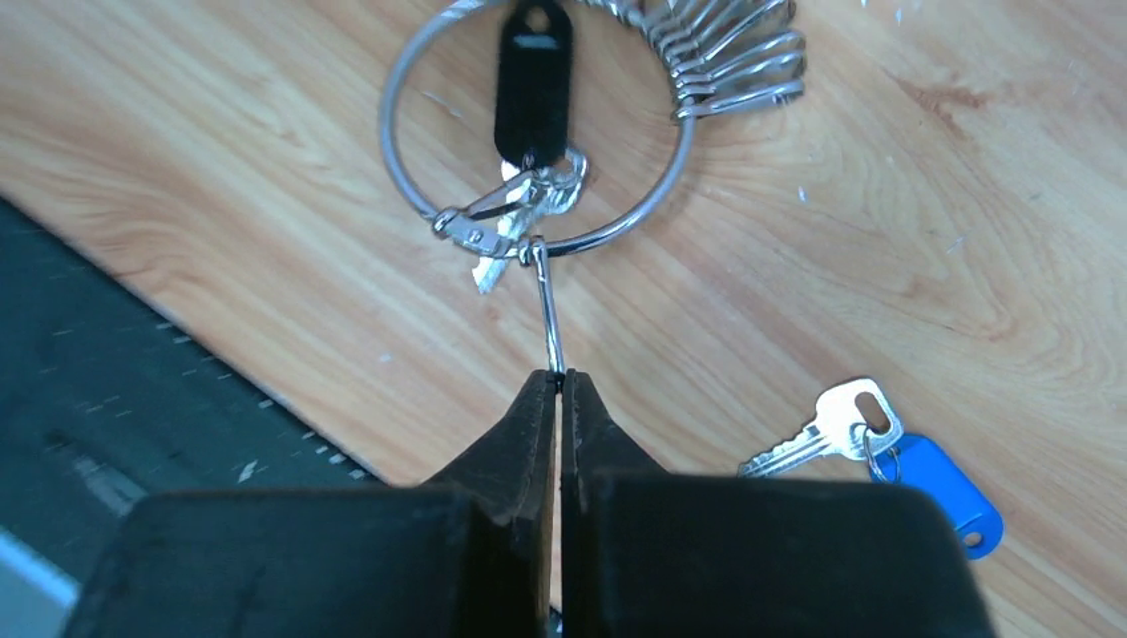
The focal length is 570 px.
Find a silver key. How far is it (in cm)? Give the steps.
Location: (835, 432)
Opposite edges: (739, 470), (889, 406)
Size in the image = √((889 - 739)² + (470 - 406)²) = 163 px
Physical size ≈ 5.0 cm
Depth = focal length · physical size / size in the image = 570 · 5.0 / 163 = 17.5 cm
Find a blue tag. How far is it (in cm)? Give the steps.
Location: (933, 475)
Opposite edges: (896, 445), (996, 546)
Size in the image = √((996 - 896)² + (546 - 445)²) = 142 px
Physical size ≈ 4.5 cm
Depth = focal length · physical size / size in the image = 570 · 4.5 / 142 = 18.1 cm
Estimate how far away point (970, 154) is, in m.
0.158
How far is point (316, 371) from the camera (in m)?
0.199
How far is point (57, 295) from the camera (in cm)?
20.3
